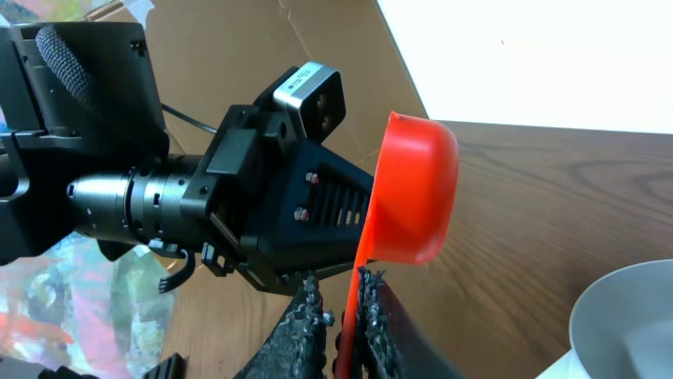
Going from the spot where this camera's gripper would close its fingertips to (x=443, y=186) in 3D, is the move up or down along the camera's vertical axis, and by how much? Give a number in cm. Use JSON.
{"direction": "up", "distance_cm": 3.5}

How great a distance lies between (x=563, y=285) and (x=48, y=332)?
3.578 ft

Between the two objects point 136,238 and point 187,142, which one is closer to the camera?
point 136,238

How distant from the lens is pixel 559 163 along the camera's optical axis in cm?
49.8

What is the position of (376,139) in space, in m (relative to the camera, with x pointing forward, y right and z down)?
(0.956, 0.122, -0.135)

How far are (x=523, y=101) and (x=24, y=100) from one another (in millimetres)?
693

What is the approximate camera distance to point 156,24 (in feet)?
2.447

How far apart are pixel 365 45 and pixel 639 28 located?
0.587m

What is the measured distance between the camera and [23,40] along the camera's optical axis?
16.1 centimetres

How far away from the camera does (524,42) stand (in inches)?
21.96

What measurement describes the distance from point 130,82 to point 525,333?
0.364 m

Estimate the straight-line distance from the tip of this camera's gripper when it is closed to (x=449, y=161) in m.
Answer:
0.055

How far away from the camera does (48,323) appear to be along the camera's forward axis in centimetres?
83.3

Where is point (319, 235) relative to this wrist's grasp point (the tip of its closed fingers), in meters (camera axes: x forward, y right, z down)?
(0.058, -0.006, -0.014)

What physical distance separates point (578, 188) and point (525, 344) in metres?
0.241

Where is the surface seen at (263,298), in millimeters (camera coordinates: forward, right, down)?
(598, -123, 194)

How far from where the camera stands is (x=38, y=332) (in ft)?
2.724

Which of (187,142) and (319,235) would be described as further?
(187,142)

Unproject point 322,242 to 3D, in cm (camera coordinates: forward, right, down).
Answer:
(15.1, -0.5, 2.4)

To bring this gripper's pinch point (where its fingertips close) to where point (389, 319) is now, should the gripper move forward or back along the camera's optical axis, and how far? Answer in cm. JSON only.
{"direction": "back", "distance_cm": 2.7}

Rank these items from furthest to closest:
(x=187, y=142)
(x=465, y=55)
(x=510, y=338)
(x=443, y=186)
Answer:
(x=187, y=142)
(x=465, y=55)
(x=510, y=338)
(x=443, y=186)

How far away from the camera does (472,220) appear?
0.491 m

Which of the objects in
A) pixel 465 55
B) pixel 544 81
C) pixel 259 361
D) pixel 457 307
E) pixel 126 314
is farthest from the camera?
pixel 126 314

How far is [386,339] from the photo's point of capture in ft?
0.205

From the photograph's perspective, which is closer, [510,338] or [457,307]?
[510,338]

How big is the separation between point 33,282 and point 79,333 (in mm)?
168

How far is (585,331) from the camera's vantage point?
0.692ft
